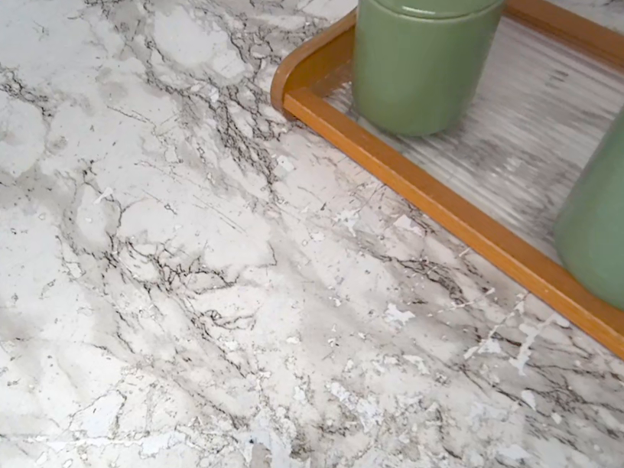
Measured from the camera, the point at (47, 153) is 35.8 cm away.
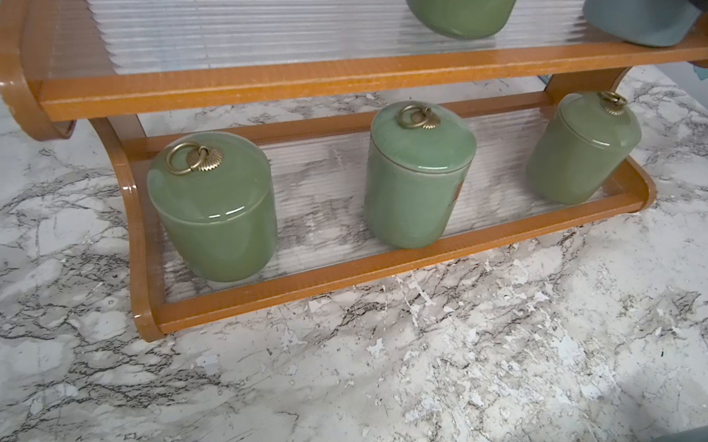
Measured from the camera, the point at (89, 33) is 20.7 cm away.
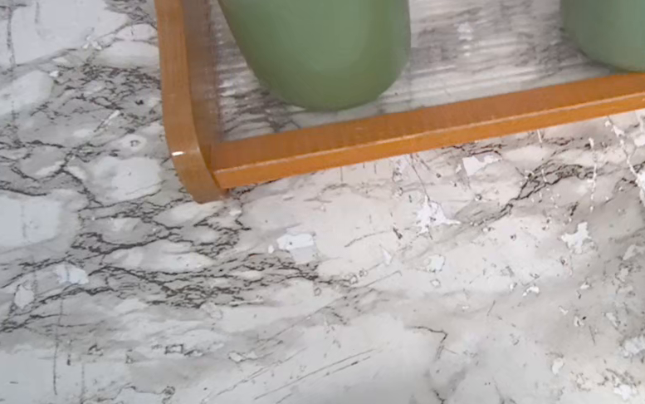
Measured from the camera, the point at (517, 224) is 24.7 cm away.
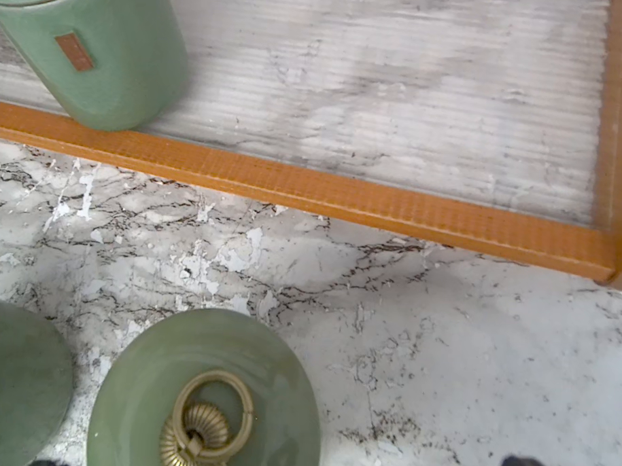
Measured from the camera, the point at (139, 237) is 24.7 cm away.
